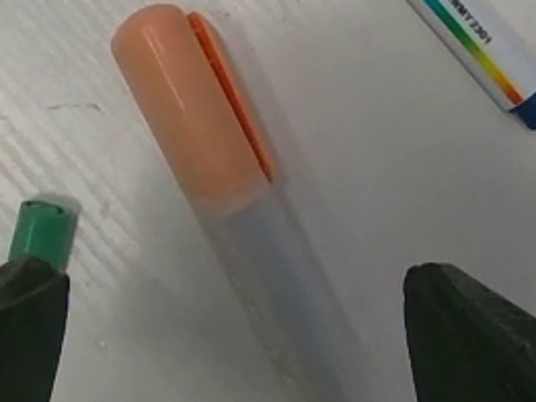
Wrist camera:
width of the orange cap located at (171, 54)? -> 2.1 centimeters
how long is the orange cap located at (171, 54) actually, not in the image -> 4.5 centimeters
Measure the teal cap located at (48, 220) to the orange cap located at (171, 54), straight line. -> 5.0 centimeters
